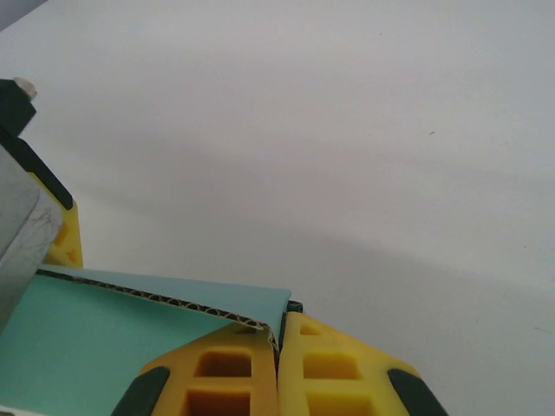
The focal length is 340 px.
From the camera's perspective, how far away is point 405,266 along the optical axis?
210 millimetres

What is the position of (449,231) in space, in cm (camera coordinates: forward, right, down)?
(21.9, 11.1, 1.6)

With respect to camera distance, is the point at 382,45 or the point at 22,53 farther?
the point at 22,53

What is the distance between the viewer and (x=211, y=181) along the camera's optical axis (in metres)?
0.28

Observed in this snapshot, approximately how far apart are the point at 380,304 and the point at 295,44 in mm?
303

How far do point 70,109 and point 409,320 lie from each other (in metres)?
0.40

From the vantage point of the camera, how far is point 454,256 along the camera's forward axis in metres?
0.21

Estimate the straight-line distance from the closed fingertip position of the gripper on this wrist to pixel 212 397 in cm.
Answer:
3.6

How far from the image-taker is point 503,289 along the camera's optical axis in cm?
19.3

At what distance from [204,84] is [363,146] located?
0.19 metres

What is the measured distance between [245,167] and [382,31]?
230mm

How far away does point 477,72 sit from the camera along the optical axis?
30.5 cm

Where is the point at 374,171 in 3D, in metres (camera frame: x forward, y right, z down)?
(0.257, 0.072, -0.027)

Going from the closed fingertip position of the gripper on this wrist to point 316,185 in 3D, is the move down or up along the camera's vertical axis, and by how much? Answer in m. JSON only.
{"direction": "up", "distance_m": 0.053}

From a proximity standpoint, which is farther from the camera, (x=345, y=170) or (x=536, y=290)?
(x=345, y=170)

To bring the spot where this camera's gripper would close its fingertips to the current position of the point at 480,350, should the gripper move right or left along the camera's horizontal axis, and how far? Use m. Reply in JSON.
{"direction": "right", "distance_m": 0.105}

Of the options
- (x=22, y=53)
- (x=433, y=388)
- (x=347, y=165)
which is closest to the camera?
(x=433, y=388)

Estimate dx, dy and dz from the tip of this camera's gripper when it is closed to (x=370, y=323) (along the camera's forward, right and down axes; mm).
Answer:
(100, 51, 31)

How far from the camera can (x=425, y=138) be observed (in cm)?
26.8

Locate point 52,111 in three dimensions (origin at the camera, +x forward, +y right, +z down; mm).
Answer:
(378, -256, -108)

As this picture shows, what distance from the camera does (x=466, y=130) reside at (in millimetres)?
267

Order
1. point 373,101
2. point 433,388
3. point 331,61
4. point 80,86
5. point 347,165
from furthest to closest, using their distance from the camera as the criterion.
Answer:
point 80,86
point 331,61
point 373,101
point 347,165
point 433,388

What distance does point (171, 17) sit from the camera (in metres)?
0.47

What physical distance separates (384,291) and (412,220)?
0.182 feet

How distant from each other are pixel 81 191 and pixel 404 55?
33.1 cm

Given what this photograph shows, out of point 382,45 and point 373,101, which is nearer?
point 373,101

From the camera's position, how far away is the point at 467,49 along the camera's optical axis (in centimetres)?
32.6
